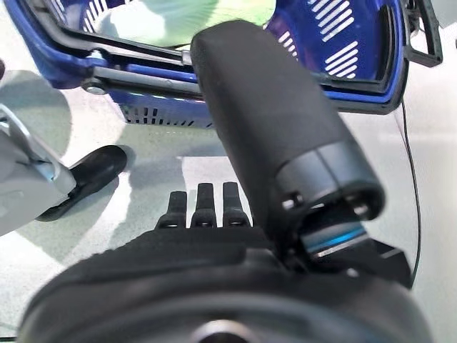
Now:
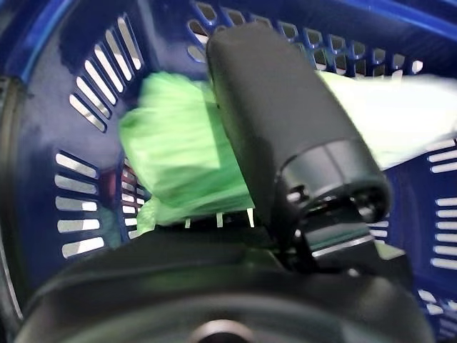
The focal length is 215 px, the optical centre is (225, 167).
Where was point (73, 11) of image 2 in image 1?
out of view
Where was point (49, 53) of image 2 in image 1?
out of view
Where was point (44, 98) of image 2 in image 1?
out of view
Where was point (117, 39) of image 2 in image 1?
out of view
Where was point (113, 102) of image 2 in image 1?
out of view
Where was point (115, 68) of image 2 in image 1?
out of view
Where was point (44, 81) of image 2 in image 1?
out of view
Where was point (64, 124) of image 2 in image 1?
out of view
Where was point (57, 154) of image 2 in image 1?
out of view
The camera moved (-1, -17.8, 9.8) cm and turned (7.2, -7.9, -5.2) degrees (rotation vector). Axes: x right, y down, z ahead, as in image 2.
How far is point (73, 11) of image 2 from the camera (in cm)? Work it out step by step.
Same point in image 1: out of view, so can't triangulate
Depth ~ 14.0 cm
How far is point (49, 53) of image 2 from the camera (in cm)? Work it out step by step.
Same point in image 1: out of view, so can't triangulate
Depth ~ 13.0 cm
